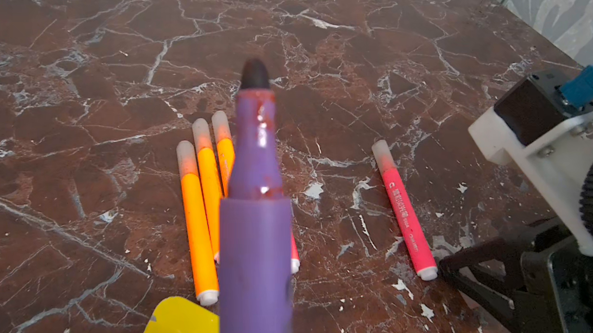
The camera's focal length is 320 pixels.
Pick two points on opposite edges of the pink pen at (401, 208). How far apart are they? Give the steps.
Real size ~ 13.1 cm
Edge pixels: (375, 142), (430, 279)
Size in the image = sqrt((430 - 375)**2 + (279 - 142)**2) = 148 px
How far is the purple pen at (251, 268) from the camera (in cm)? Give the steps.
Real size ~ 1.4 cm
Edge pixels: (218, 268), (290, 268)
Size in the image = 290 - 218 = 72 px
Depth = focal length * real size / size in the image = 320 * 1.4 / 72 = 6.2 cm
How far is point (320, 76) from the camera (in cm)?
39.7
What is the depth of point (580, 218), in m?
0.159
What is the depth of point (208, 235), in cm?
23.8
